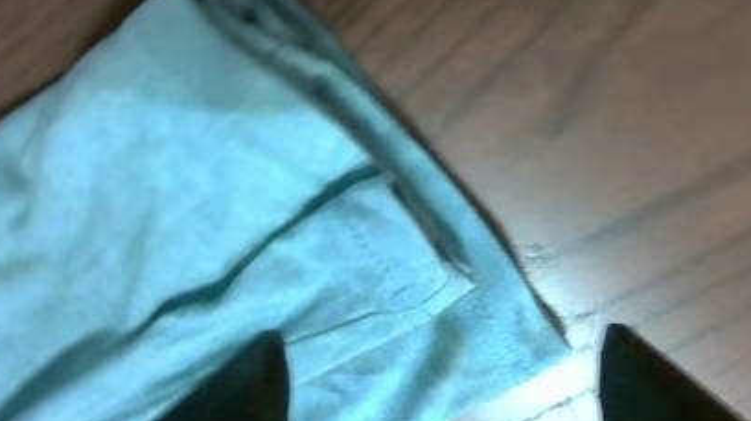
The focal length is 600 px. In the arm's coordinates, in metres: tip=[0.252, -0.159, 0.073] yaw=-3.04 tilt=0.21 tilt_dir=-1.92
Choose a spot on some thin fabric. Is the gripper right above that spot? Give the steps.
Thin fabric: pixel (201, 203)
Spot straight below the gripper: (414, 209)
Gap right in the picture ≈ -0.062 m
Gap up in the picture ≈ 0.002 m
Picture right, in the arm's axes = (cos(yaw), sin(yaw)) = (cos(-3.04), sin(-3.04)) = (-0.995, -0.101)
Picture up, in the arm's axes = (-sin(yaw), cos(yaw)) = (0.101, -0.995)
Move = gap right * picture right + gap up * picture up = -0.062 * (-0.995, -0.101) + 0.002 * (0.101, -0.995) = (0.062, 0.004) m
Target = tip + move = (0.252, -0.159) + (0.062, 0.004) = (0.314, -0.155) m
Length of the move = sqrt(0.062^2 + 0.004^2) = 0.062 m
Lined up (within 0.02 m)? 0.062 >= 0.02, so no
